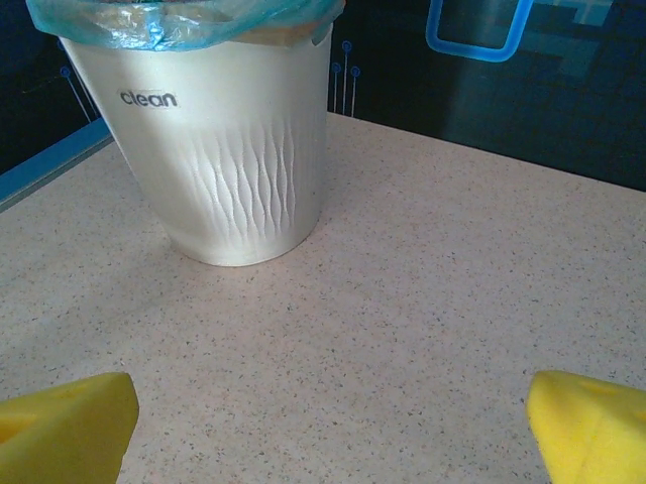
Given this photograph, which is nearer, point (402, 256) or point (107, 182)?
point (402, 256)

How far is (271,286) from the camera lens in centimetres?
47.1

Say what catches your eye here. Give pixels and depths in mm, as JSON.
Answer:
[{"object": "bin", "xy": [231, 151], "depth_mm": 362}]

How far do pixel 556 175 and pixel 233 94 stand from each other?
20.93 inches

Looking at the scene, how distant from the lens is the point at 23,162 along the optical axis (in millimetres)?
667

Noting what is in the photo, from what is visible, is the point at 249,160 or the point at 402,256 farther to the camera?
the point at 402,256

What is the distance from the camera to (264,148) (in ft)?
1.197

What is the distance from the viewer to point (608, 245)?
51.5cm

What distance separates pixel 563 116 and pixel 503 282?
0.954 ft

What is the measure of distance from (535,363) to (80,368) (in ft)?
1.532

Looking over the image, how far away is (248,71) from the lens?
30.0 cm

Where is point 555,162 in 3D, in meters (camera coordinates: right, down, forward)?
(0.368, -0.133, 0.624)

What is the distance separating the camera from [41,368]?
0.401 m

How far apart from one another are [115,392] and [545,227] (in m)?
0.575

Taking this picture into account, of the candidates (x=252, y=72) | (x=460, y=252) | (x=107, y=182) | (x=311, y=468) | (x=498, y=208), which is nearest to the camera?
(x=252, y=72)

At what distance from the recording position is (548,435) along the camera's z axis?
86 millimetres

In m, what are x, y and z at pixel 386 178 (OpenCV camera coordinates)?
(0.095, -0.104, 0.611)

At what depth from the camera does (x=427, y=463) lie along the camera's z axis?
34.0 centimetres
